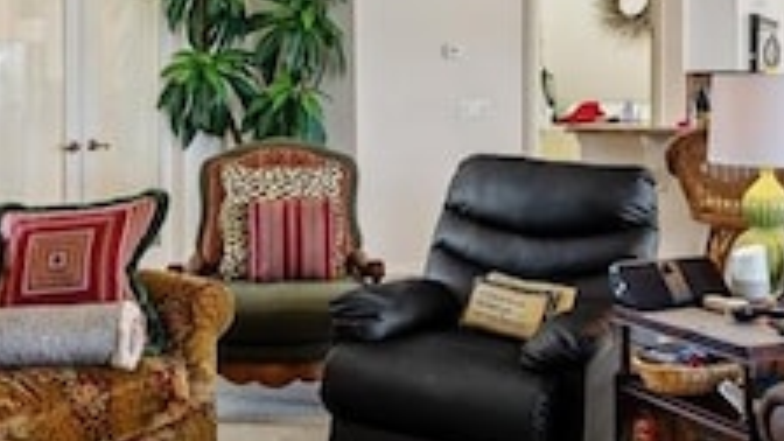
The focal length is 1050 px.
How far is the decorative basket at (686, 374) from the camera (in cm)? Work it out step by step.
Edge pixels: (631, 369), (741, 375)
Real size ≈ 25.8 cm
Apparent size = √((741 − 631)² + (375 − 369)²) = 110 px
Distance from the camera = focal length × real size ÷ apparent size = 1050 × 25.8 ÷ 110 = 246.3 cm
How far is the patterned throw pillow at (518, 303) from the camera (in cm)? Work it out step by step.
Edge pixels: (470, 289), (573, 309)
Real size ≈ 30.3 cm
Apparent size = √((573 − 470)² + (309 − 289)²) = 105 px
Distance from the camera = focal length × real size ÷ apparent size = 1050 × 30.3 ÷ 105 = 303.0 cm
